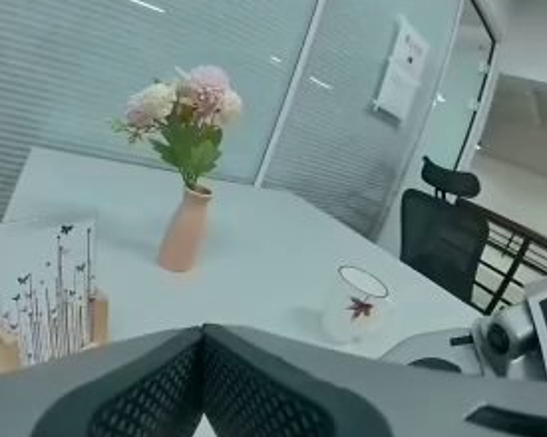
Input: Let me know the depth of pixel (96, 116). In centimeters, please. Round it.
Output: Roughly 74cm
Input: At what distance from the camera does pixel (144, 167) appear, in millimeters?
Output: Roughly 862mm
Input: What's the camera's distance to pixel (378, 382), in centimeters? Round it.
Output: Roughly 7cm
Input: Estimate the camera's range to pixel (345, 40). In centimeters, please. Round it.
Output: Roughly 114cm
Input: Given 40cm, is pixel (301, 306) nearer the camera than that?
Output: No
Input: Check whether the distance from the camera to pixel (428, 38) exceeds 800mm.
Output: Yes
